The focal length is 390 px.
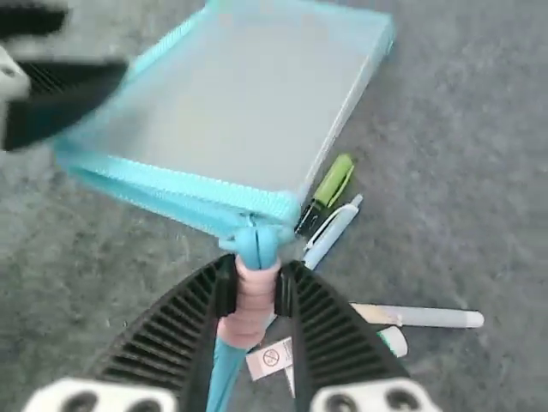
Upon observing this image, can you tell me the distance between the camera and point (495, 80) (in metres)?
0.319

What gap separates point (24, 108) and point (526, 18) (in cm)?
39.0

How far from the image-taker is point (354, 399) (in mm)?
73

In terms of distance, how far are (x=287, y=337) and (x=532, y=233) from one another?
20.5cm

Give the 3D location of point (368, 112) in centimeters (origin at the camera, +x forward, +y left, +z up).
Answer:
(30.3, -7.4, 7.4)

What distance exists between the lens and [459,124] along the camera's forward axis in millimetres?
308

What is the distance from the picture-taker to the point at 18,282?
0.254 metres

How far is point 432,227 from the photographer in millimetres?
289

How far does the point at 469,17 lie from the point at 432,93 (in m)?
0.083

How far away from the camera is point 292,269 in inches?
5.00

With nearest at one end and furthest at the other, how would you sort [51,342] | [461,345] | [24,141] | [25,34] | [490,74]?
[24,141] < [25,34] < [51,342] < [461,345] < [490,74]

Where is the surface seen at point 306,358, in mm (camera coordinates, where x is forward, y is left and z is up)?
(89, -7, -35)

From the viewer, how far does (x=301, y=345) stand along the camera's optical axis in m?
0.093

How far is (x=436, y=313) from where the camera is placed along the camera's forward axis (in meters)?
0.271

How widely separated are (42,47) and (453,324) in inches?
14.05

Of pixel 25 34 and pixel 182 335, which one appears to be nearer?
pixel 182 335

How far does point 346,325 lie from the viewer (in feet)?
0.319

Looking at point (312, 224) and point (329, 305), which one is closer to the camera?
point (329, 305)

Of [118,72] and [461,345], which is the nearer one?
[118,72]

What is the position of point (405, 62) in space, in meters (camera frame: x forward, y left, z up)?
(0.314, -0.107, 0.117)

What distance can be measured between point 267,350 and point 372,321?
7.5 cm

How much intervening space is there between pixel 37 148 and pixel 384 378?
0.910ft

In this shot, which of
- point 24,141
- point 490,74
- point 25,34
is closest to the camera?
point 24,141
